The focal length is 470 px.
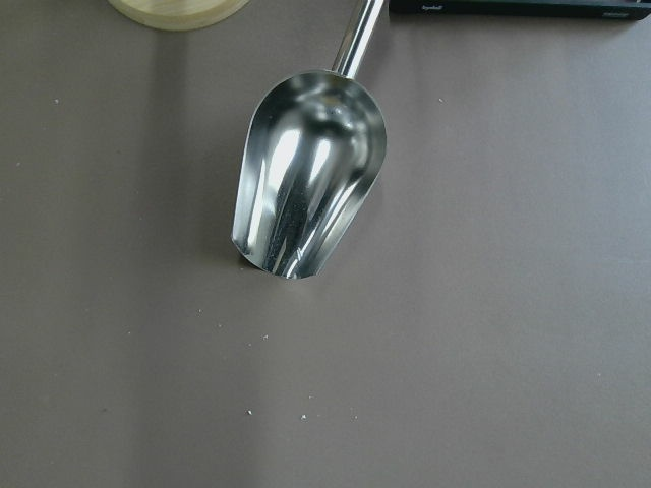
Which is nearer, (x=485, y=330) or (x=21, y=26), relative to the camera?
(x=485, y=330)

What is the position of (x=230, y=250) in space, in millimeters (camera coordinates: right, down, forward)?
(-73, 6, 357)

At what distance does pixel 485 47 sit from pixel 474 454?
0.314 metres

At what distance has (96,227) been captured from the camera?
358mm

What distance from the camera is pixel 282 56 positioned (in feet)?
1.228

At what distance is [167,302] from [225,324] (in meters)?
0.047

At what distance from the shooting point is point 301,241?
13.31 inches

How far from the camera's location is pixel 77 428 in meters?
0.342

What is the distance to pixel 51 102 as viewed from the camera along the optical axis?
36.8 cm

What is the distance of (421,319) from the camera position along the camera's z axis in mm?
352

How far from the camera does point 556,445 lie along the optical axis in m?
0.343

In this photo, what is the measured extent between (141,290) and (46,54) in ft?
0.672

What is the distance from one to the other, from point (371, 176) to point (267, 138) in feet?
0.257

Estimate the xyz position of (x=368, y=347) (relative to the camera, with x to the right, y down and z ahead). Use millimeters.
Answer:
(31, 78, 350)

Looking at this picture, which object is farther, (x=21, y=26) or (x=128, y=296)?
(x=21, y=26)

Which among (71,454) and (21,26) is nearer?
(71,454)

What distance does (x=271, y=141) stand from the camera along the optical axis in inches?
13.08

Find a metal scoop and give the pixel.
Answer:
(306,183)
